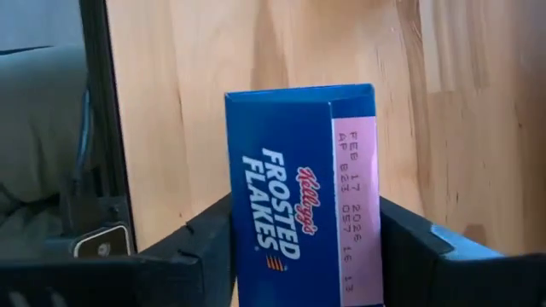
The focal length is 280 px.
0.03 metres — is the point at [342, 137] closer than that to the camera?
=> no
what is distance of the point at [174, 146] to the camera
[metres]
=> 0.21 metres or so.
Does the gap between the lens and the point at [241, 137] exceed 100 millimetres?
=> no
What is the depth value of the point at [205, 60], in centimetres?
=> Depth: 20 centimetres.
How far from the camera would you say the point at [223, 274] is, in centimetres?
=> The depth is 7 centimetres.
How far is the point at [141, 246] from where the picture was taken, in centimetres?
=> I'd estimate 22 centimetres.
